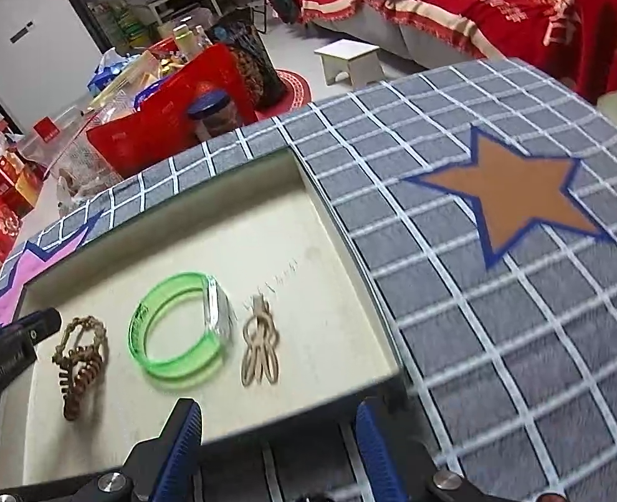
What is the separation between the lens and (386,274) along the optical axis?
233 millimetres

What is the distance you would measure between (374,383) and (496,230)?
0.473 feet

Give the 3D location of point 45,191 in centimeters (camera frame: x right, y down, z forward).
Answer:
(-180.0, -48.8, 219.7)

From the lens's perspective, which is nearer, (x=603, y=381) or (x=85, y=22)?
(x=603, y=381)

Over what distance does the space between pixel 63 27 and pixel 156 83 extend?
4.024 metres

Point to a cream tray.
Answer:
(338, 260)

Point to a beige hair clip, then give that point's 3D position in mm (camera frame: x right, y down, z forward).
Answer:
(262,348), at (-26, 55, 213)

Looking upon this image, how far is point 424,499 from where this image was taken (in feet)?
0.217

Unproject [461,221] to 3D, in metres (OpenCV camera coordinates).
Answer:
(0.103, -0.022, 0.245)

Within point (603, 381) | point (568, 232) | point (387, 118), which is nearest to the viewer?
point (603, 381)

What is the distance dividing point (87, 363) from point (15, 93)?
495.5 centimetres

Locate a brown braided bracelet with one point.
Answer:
[81,355]

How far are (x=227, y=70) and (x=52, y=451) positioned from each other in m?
0.750

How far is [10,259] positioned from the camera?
16.97 inches

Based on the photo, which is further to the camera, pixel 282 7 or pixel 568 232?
pixel 282 7

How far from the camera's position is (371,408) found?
0.103 m

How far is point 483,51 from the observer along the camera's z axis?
0.893 m

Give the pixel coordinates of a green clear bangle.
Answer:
(176, 329)

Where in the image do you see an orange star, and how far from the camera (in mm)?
[518, 193], 249 mm

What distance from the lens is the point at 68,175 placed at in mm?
723

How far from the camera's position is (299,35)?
8.352 ft

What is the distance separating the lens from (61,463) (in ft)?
0.639
